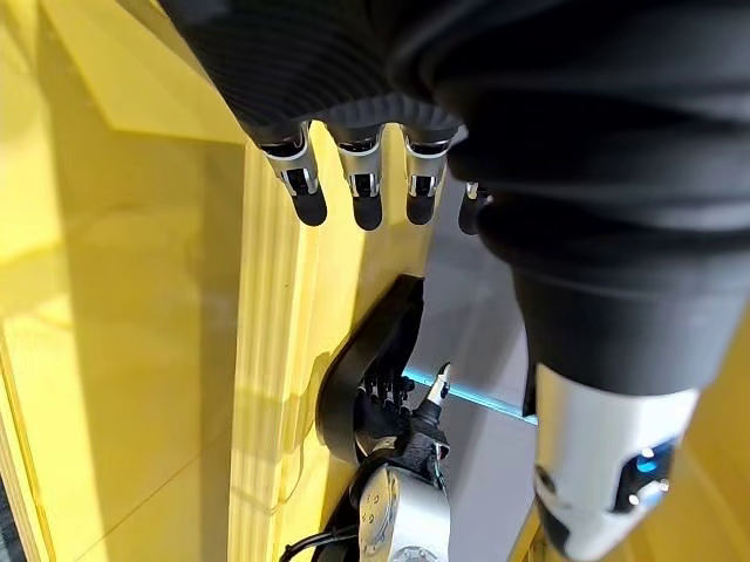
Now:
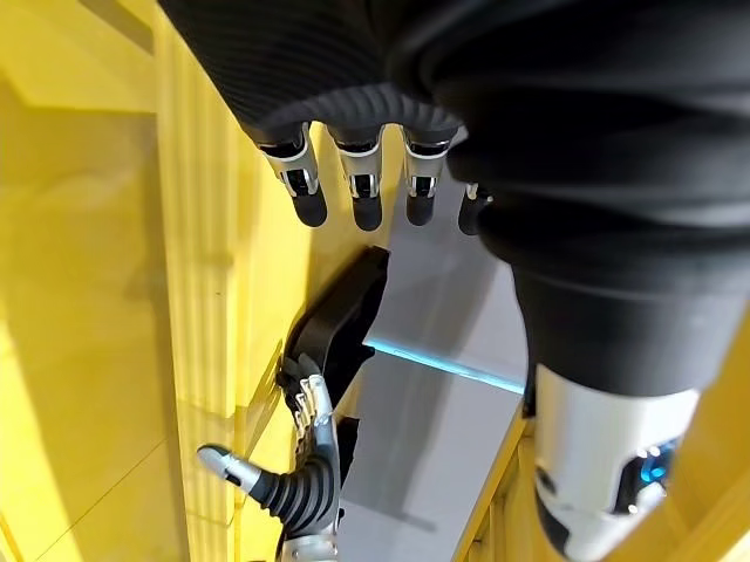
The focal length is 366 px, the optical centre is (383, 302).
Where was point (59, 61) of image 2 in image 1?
[141, 92]
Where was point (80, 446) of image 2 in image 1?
[122, 452]
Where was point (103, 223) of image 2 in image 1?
[165, 237]
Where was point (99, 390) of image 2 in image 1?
[145, 396]
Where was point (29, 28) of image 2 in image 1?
[119, 62]
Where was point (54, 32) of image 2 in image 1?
[139, 67]
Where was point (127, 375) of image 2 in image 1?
[171, 384]
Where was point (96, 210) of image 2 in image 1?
[161, 225]
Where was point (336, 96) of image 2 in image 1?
on the gripper
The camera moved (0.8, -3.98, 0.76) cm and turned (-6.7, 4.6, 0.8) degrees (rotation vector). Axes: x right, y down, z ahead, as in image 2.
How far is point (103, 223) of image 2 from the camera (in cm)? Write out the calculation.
In image 1: (165, 237)
Lens distortion: small
Corrected for the turn = (165, 237) rotated by (6.7, -4.6, -0.8) degrees = (115, 190)
Disparity in y = 190 - 223 = -33 px
Pixels from centre = 190 - 302 = -112 px
Depth = (focal length * move down - pixels from centre * move ahead) / disparity = (366 * (-3.98) - (-112) * 0.76) / (-33) = (-1456.68 - (-85.12)) / (-33) = -1371.56 / (-33) = 41.6 cm
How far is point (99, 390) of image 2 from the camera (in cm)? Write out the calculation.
In image 1: (145, 396)
Lens distortion: small
Corrected for the turn = (145, 396) rotated by (6.7, -4.6, -0.8) degrees = (108, 359)
Disparity in y = 359 - 390 = -31 px
Pixels from centre = 359 - 302 = 57 px
Depth = (focal length * move down - pixels from centre * move ahead) / disparity = (366 * (-3.98) - 57 * 0.76) / (-31) = (-1456.68 - 43.32) / (-31) = -1500 / (-31) = 48.4 cm
